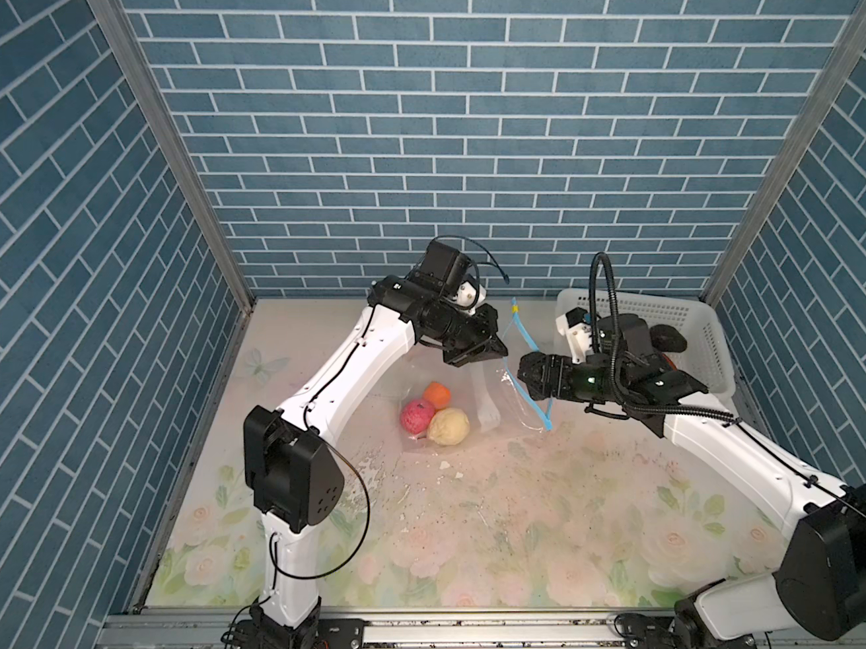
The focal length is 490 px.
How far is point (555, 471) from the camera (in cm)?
94.7
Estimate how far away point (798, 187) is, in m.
0.949
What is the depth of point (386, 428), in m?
1.000
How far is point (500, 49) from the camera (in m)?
0.820
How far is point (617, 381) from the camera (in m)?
0.641
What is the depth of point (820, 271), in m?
0.895
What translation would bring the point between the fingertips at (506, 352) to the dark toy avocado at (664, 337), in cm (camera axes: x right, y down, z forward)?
38.1, -2.8, 27.8
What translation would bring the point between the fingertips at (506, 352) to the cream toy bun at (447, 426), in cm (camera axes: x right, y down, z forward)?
-10.3, 14.6, 12.7
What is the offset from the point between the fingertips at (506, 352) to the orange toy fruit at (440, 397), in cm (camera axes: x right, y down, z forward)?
-11.9, 9.3, 17.1
